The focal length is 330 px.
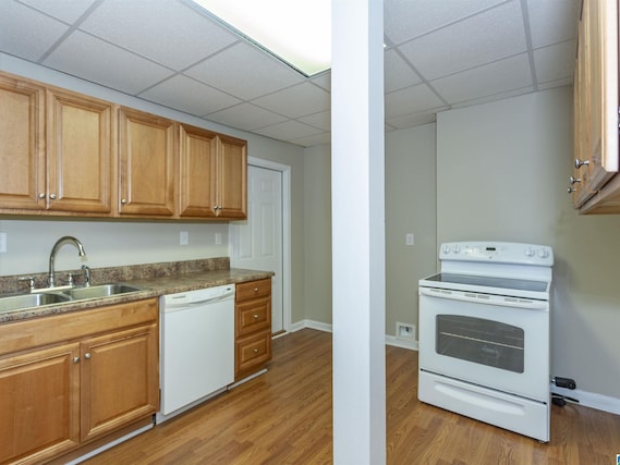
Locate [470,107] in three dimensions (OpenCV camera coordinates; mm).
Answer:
(1380, -1085, 2904)

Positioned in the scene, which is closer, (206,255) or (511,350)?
(511,350)

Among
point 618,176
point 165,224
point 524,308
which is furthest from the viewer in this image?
point 165,224

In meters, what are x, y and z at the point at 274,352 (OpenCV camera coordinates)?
(-0.38, 1.25, 3.40)

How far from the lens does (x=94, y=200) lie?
6.62 feet

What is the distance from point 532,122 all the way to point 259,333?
2.81 metres

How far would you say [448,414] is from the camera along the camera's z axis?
2329 mm

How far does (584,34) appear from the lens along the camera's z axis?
1359 millimetres

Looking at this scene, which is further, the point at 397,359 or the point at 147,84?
the point at 397,359

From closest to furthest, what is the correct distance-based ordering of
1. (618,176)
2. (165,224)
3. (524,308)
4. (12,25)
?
(618,176), (12,25), (524,308), (165,224)

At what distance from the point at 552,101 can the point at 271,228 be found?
110 inches

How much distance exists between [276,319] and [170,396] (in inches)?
73.1

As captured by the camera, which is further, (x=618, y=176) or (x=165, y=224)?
(x=165, y=224)

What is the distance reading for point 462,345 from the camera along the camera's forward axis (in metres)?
2.30

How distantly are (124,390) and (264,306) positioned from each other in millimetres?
1228

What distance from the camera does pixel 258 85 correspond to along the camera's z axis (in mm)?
2348

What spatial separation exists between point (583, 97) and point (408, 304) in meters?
2.41

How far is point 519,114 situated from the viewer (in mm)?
2713

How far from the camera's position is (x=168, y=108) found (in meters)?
2.74

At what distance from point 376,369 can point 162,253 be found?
227 centimetres

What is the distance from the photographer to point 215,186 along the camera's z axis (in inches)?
108

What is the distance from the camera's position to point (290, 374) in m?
2.90

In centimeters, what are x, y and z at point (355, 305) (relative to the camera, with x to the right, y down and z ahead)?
(14, 22, 101)
